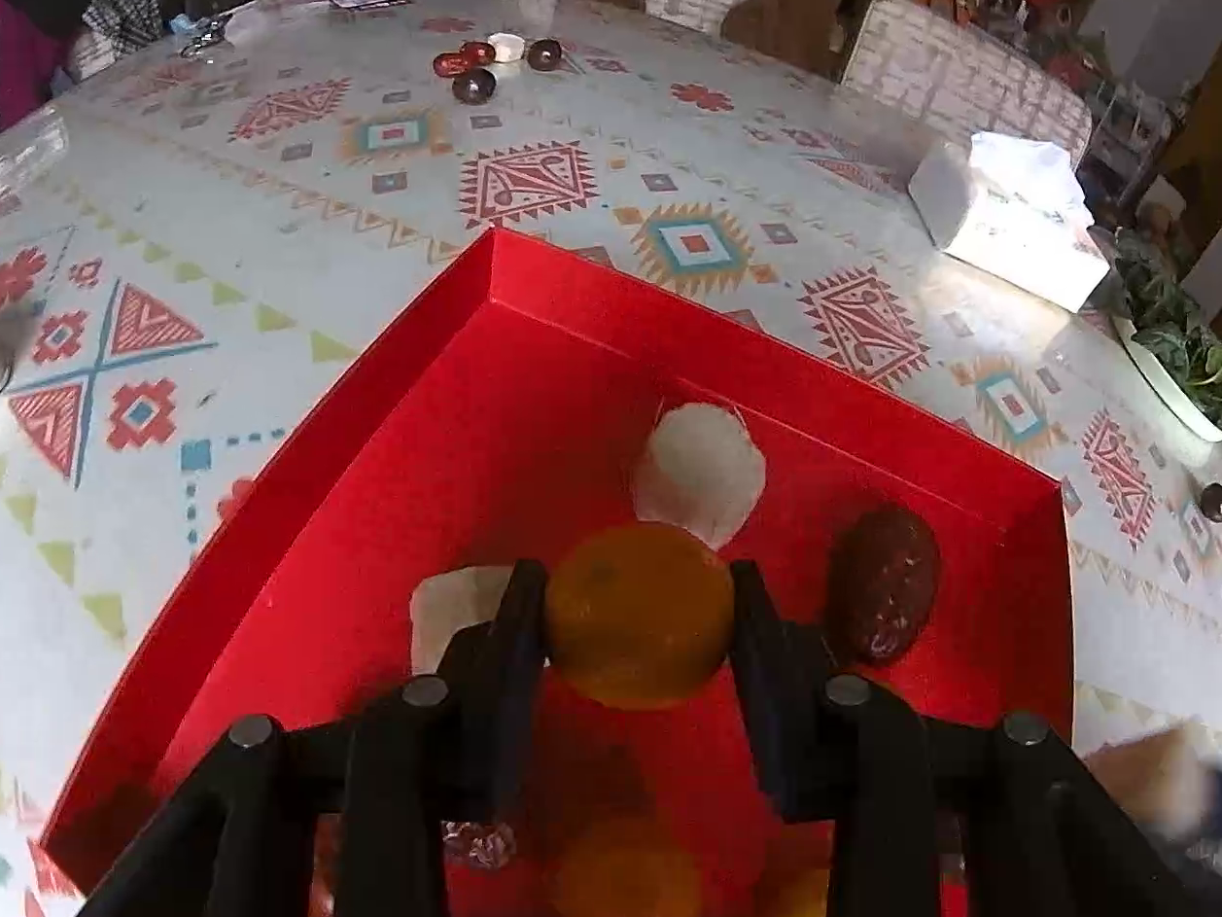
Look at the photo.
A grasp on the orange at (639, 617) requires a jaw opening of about 3.4 centimeters.
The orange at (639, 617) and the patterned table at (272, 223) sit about 24.7 centimeters from each other.
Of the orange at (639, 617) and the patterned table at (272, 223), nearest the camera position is the orange.
